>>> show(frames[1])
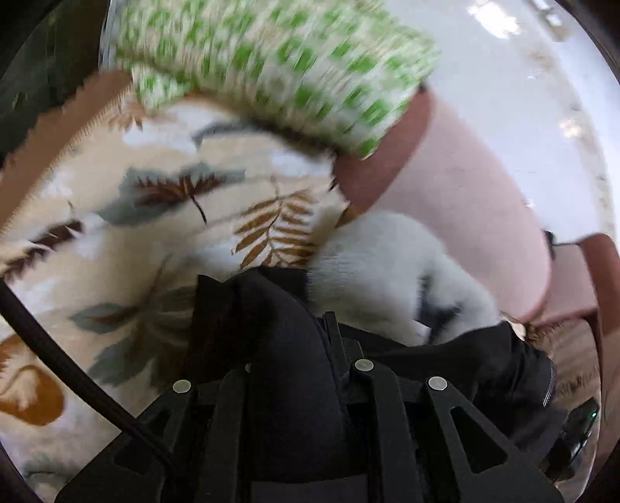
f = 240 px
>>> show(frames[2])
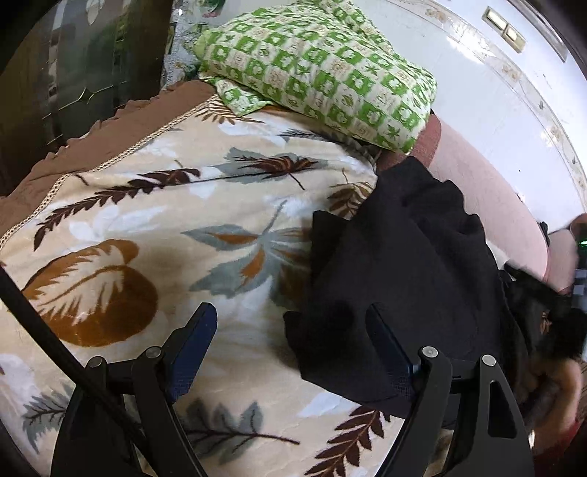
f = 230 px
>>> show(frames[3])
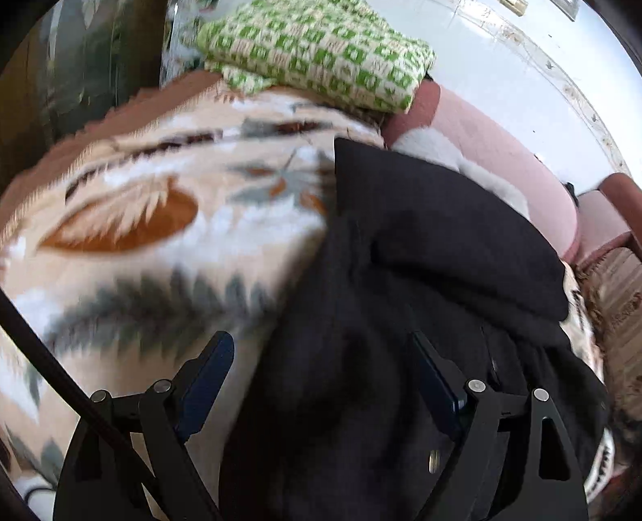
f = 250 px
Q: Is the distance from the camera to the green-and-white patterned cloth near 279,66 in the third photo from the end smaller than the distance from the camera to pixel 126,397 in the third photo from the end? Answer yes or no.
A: No
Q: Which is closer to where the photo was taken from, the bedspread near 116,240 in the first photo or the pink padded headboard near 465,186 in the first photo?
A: The bedspread
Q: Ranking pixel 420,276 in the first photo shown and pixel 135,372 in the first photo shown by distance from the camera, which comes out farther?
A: Pixel 420,276 in the first photo shown
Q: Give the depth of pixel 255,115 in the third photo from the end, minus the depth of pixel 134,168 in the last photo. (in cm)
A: 8 centimetres
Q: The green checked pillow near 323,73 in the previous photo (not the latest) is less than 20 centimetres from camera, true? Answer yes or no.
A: No
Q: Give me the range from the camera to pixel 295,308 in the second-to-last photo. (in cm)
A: About 20 centimetres
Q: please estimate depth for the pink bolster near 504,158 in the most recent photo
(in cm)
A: About 47 centimetres
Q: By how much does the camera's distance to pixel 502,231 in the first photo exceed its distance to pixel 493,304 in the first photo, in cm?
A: About 6 centimetres
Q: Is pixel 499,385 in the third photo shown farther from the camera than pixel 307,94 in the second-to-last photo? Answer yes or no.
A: No
